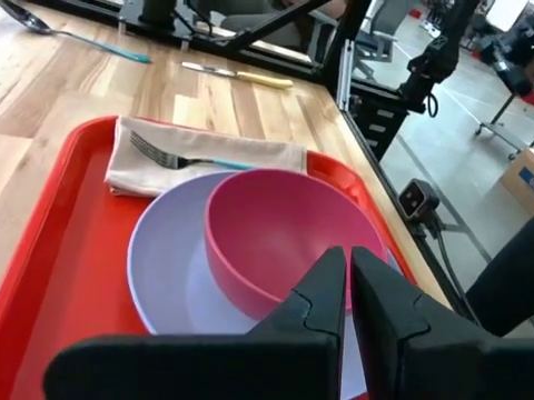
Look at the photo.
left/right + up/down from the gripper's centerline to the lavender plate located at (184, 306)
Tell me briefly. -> Shift it 11.7cm to the left and 11.9cm down.
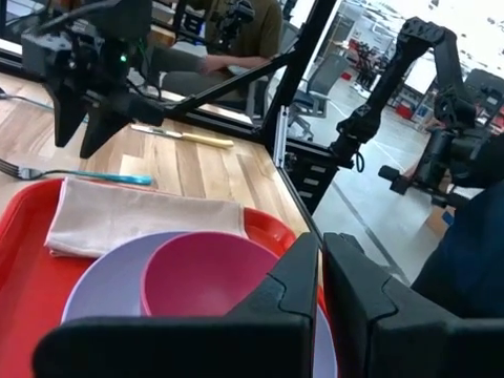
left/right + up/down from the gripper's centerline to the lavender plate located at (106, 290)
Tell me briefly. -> Shift it 18.6cm to the left and 14.1cm down.
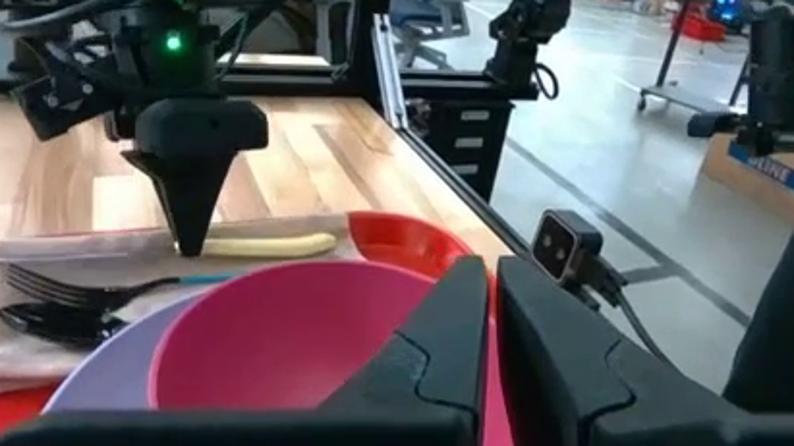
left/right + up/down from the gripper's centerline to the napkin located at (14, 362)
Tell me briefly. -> Shift it 23.3cm to the left and 14.4cm down.
